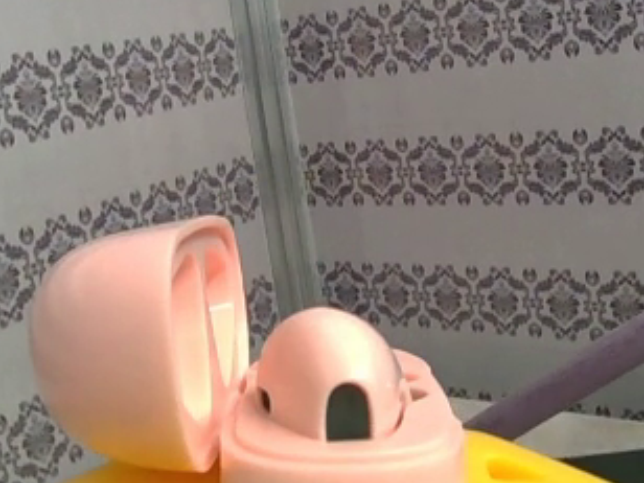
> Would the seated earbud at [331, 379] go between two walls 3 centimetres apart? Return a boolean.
True
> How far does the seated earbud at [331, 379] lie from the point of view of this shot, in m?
0.068
